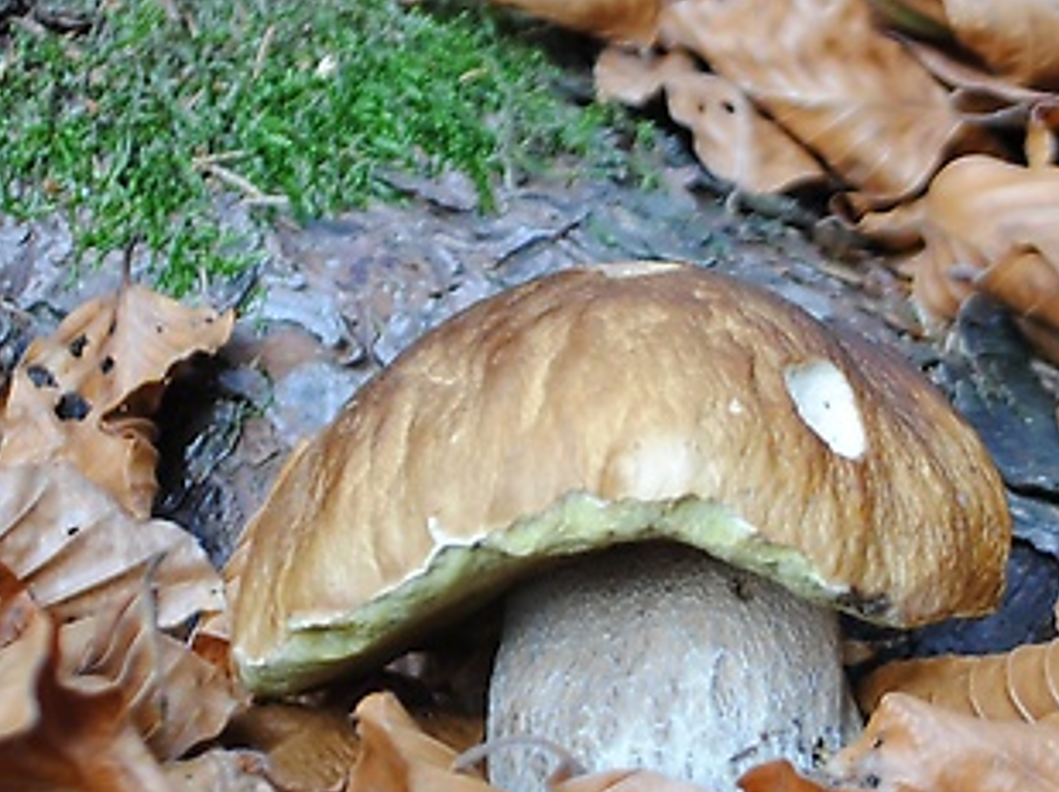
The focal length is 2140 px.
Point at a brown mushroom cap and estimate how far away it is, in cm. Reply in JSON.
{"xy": [618, 471], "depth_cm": 32.2}
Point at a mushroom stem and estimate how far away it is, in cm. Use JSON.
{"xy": [659, 673], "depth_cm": 36.0}
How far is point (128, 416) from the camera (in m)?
0.43
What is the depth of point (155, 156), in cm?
47.9
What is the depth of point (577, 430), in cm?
32.6
